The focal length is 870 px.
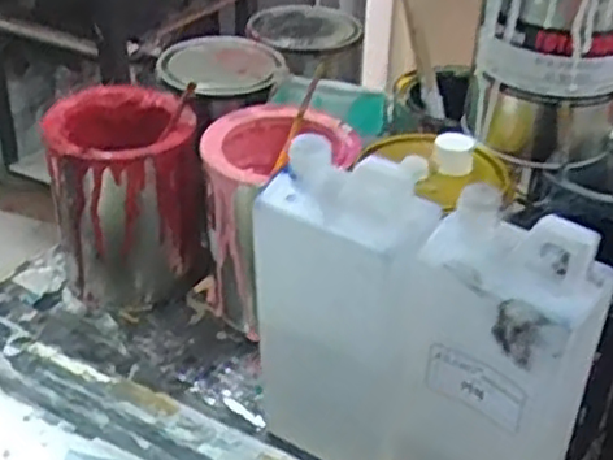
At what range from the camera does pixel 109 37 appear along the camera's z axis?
1.675 m

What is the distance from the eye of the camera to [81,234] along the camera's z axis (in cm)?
67.2

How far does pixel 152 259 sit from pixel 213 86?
146mm

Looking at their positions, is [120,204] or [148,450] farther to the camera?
[120,204]

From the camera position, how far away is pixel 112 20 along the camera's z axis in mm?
1664

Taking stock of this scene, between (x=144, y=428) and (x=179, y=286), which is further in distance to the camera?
(x=179, y=286)

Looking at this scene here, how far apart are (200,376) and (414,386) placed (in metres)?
0.206

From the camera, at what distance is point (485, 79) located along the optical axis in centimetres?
58.5

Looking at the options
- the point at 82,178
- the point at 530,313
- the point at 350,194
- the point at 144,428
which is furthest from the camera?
the point at 82,178

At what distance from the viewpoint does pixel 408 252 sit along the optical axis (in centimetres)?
44.7

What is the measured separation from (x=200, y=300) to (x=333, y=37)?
0.271 m

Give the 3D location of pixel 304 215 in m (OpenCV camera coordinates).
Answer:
(-0.001, -0.008, 0.473)

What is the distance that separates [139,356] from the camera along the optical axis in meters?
0.660

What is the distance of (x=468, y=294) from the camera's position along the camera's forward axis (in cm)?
43.7

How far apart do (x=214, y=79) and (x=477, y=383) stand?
0.361 meters

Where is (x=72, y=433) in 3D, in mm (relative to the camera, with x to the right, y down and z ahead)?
(-153, 133, 581)

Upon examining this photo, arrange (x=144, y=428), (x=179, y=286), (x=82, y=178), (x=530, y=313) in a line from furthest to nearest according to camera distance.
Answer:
(x=179, y=286), (x=82, y=178), (x=144, y=428), (x=530, y=313)

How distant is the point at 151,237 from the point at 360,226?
258 millimetres

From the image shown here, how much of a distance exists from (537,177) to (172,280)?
0.299 m

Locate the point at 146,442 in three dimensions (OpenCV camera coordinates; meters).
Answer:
(-0.099, 0.132, 0.547)

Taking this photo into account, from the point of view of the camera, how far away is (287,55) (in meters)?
0.758

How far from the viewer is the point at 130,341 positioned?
67.5 cm

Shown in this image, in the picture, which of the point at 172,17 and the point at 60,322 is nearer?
the point at 60,322
